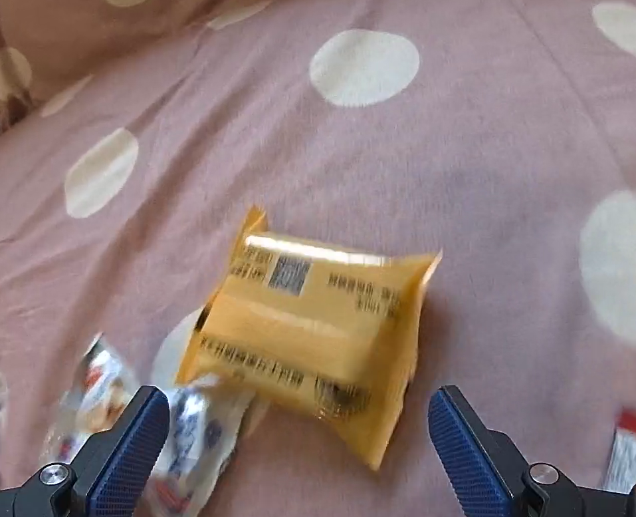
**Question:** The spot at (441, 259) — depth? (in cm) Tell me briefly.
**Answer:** Looks like 16.4cm.

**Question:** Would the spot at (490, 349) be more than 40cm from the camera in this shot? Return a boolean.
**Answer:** False

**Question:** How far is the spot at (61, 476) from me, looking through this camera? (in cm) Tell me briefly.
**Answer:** About 6.4cm.

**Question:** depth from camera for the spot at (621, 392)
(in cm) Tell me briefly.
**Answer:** 11.9cm from the camera.

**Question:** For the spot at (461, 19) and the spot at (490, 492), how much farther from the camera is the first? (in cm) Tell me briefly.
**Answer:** Just about 15.4cm.

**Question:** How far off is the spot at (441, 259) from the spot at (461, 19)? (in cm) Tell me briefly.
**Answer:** Roughly 17.5cm in a straight line.

